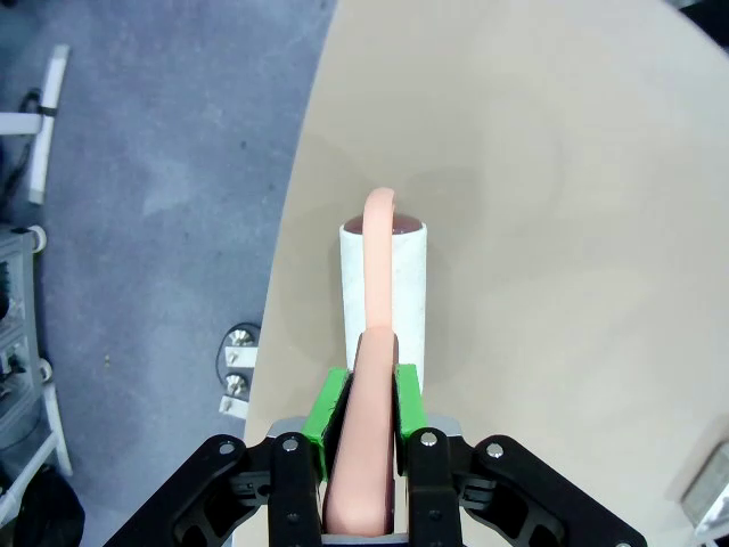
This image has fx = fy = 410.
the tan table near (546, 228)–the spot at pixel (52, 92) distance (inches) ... 55.1
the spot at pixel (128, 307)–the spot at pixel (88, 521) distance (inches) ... 49.8
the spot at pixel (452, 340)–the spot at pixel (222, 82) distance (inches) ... 41.1
